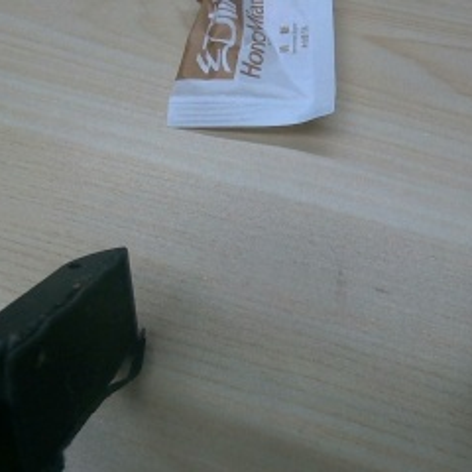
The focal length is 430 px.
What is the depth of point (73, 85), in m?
0.136
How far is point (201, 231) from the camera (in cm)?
11.4
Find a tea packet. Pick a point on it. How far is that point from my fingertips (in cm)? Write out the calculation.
Where the fingertips would meet: at (334, 260), depth ≈ 11.2 cm
Tea packet: at (258, 59), depth ≈ 12.9 cm
Forward = object depth - fingertip depth = 12.9 - 11.2 = 1.7 cm
Right of the fingertips ≈ -2.1 cm
Down from the fingertips ≈ -6.0 cm
Distance = sqrt(forward^2 + right^2 + down^2) = sqrt(1.7^2 + (-2.1)^2 + (-6.0)^2) = 6.6 cm
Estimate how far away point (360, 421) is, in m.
0.096
